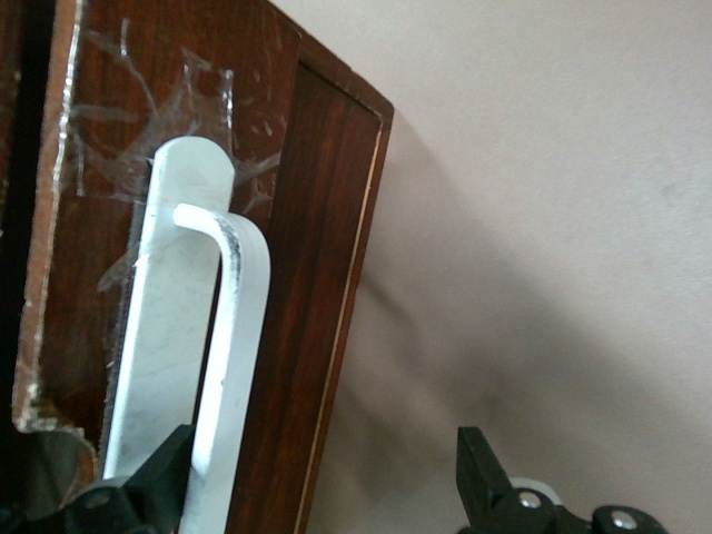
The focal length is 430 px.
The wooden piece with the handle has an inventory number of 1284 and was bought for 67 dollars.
1. Quick check: how far is point <115, 46> from the white bar handle at <227, 367>? Give it in millimetres. Leave out the unit.
98
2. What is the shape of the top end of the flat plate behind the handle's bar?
Rounded
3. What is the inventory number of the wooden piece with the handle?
Its inventory number is 1284.
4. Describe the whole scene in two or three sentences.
A dark reddish-brown wooden panel with worn edges stands at a tilt on the left, with a whitish metal handle attached and clear, wrinkled tape around it. Behind it is a plain pale wall with a soft shadow across it. Black gripper parts reach in from the bottom of the view.
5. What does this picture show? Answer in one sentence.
It shows a close view of a pale metal handle on a dark brown wooden surface beside a plain wall, with parts of a black gripper at the bottom.
